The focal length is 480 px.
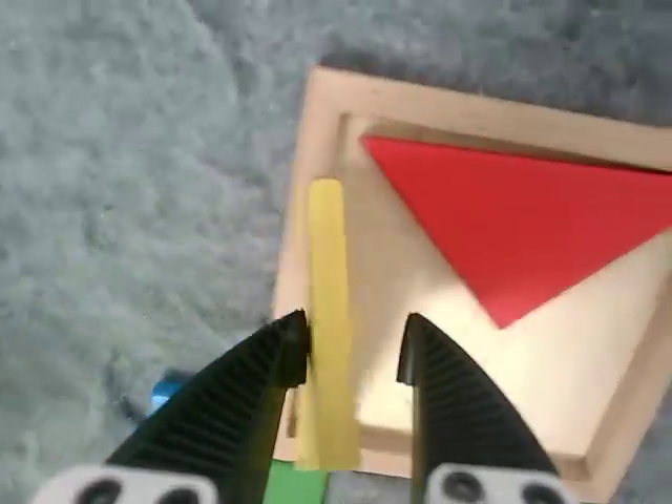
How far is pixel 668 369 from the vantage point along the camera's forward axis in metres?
0.141

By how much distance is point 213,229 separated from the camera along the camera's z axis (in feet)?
0.469

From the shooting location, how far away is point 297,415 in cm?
15.1

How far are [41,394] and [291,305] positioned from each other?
102mm

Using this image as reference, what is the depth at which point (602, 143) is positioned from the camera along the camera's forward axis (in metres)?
0.115

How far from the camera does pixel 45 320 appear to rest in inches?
6.27

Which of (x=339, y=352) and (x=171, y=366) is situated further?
(x=171, y=366)

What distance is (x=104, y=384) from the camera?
0.167 meters

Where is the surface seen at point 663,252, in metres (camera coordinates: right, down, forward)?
(0.093, 0.002, 0.134)

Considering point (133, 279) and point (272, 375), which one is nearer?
point (272, 375)

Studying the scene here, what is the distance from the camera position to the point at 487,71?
121mm

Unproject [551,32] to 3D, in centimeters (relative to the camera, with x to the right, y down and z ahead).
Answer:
(5.4, -5.2, 11.7)

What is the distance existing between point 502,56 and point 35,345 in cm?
17.1

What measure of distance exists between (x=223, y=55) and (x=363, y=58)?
3.7 cm

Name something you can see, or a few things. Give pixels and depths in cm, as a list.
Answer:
- tray (314,127): 11.9 cm

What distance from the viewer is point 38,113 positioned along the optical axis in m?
0.135

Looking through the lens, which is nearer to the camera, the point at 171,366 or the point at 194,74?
the point at 194,74

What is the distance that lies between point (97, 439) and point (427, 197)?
14.8 centimetres
